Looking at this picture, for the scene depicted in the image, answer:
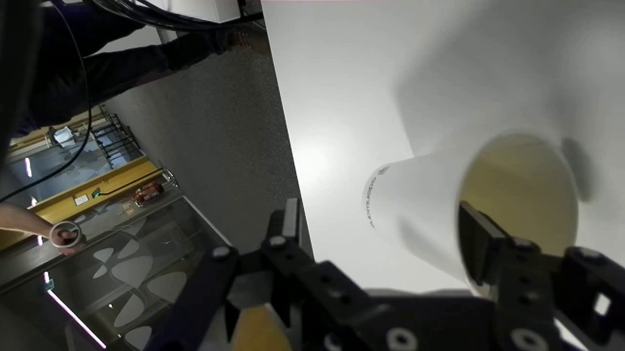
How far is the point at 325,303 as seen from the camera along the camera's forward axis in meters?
0.09

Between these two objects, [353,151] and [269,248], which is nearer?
[269,248]

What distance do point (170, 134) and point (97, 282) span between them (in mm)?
1471

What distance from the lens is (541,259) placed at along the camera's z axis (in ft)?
0.40

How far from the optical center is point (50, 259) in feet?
10.13

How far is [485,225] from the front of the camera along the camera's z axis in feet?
0.46

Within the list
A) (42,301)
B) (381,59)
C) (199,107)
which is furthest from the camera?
(42,301)

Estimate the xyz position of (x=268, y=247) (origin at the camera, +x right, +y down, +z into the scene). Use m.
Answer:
(-0.015, 0.023, 0.118)

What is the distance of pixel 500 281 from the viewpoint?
9.9 centimetres

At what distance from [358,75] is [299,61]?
0.224ft

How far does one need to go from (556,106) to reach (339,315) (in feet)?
0.50

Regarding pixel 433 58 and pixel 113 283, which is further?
pixel 113 283

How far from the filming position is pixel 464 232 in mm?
150

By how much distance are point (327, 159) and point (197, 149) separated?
96.55 inches

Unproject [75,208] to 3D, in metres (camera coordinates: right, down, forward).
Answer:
(-2.115, 0.286, 3.192)

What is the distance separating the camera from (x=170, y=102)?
8.430ft

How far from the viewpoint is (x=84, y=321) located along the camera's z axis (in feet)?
9.76
